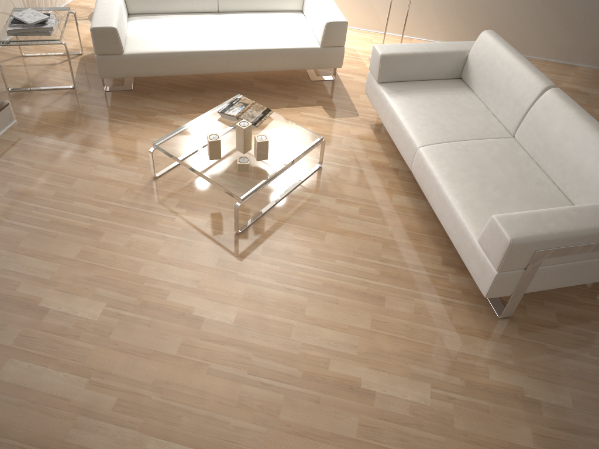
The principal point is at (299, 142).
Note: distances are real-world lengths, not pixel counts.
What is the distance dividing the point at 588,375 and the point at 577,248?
0.58m

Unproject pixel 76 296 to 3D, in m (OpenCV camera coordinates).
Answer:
(-1.05, 0.72, 2.41)

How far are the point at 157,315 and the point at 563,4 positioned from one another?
409cm

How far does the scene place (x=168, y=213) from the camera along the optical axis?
287cm

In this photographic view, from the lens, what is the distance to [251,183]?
275cm

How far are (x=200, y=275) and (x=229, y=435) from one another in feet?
2.54

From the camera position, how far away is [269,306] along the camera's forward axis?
2442mm

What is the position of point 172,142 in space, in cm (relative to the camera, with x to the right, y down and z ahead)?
(-73, 0, 297)

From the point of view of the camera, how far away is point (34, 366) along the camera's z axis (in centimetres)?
213

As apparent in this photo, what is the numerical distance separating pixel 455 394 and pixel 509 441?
25cm

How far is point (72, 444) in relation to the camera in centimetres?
191

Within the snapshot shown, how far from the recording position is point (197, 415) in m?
2.02

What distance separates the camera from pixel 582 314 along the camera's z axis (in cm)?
253

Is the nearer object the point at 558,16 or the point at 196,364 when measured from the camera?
the point at 196,364

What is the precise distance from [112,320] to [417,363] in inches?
54.6

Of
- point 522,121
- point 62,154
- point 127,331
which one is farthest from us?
point 62,154

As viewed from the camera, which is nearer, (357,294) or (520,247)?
(520,247)

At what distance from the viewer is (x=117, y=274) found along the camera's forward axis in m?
2.52

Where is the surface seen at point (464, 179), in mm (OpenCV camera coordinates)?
(859, 194, 2671)

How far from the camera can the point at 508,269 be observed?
7.29 feet

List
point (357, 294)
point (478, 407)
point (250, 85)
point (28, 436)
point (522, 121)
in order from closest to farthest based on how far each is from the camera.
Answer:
point (28, 436)
point (478, 407)
point (357, 294)
point (522, 121)
point (250, 85)

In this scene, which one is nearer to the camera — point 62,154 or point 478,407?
point 478,407

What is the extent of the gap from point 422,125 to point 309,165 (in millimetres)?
754
